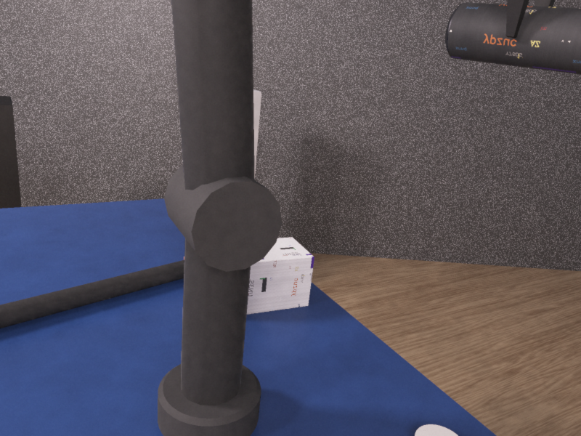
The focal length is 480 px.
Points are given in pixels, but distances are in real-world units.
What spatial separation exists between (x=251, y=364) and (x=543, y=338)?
239.8 cm

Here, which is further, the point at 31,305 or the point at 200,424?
the point at 31,305

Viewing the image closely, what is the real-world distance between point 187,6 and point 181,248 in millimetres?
516

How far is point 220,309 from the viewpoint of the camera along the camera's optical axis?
36.1cm

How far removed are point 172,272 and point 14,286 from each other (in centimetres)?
19.3

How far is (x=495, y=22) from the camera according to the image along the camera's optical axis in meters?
0.438

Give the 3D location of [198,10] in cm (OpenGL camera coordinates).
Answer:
(-5.5, 12.4, -28.6)

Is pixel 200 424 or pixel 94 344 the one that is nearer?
pixel 200 424

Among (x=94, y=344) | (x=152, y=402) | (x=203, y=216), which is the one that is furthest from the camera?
(x=94, y=344)

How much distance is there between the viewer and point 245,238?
33.7cm

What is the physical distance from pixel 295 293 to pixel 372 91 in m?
2.438

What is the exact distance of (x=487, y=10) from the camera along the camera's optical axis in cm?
44.7

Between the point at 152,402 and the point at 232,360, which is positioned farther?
the point at 152,402

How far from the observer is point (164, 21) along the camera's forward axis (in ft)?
8.670

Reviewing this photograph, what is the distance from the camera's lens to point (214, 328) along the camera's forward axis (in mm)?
366

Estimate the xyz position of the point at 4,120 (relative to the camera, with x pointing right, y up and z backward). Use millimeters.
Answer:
(-879, 298, -1473)

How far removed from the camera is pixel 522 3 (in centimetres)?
40.4

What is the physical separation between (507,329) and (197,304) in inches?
98.18

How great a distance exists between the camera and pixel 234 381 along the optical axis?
395 millimetres

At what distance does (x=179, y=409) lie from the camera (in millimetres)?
382

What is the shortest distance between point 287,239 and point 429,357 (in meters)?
1.757

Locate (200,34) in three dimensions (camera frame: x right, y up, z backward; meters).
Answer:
(-0.055, 0.112, -0.291)

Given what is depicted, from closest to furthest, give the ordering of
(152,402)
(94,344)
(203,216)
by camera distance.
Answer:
1. (203,216)
2. (152,402)
3. (94,344)
